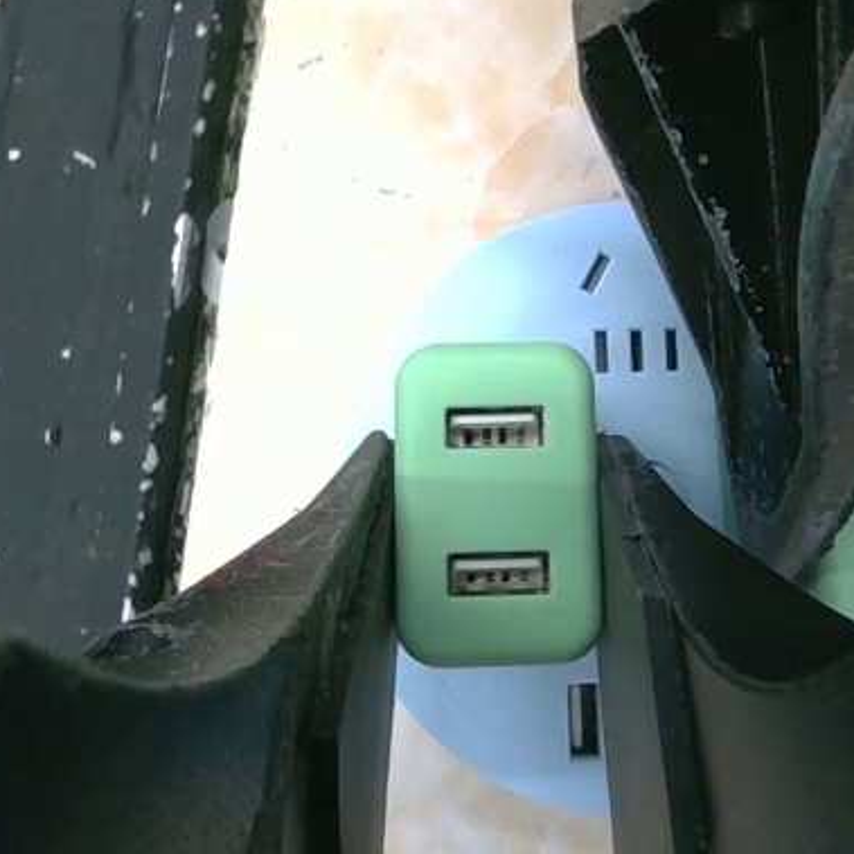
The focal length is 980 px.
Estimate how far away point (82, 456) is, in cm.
19.2
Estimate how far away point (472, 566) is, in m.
0.092
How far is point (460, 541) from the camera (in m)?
0.098
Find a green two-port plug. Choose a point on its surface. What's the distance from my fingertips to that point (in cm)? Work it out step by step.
Where the fingertips would meet: pixel (506, 454), depth ≈ 14.9 cm
Green two-port plug: pixel (494, 415), depth ≈ 12.2 cm
Ahead = object depth − fingertip depth = 12.2 − 14.9 = -2.7 cm
Right of the fingertips ≈ -0.1 cm
Down from the fingertips ≈ -0.9 cm
Distance = √(ahead² + right² + down²) = √((-2.7)² + (-0.1)² + (-0.9)²) = 2.8 cm
